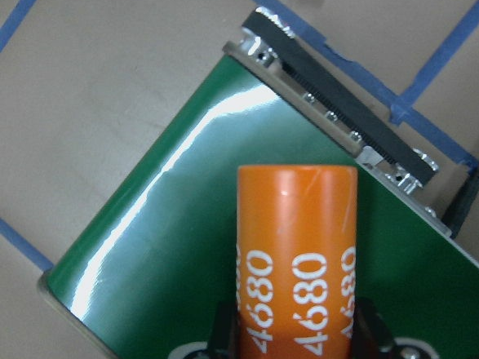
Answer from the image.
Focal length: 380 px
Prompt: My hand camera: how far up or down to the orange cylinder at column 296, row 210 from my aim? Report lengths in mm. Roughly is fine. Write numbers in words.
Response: fifty-two millimetres up

